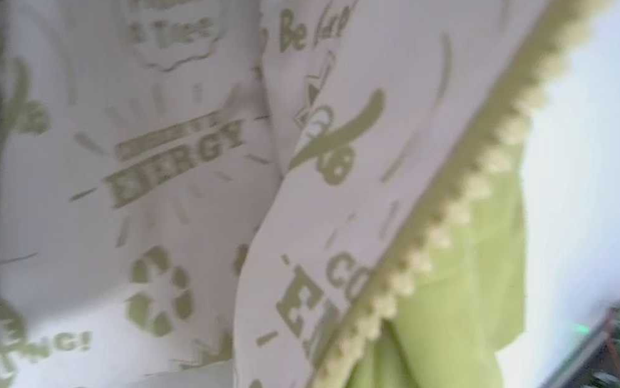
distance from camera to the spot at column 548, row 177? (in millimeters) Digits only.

330

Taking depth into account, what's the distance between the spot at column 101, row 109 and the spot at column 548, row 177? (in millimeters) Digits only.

308

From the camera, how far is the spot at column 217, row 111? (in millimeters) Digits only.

146

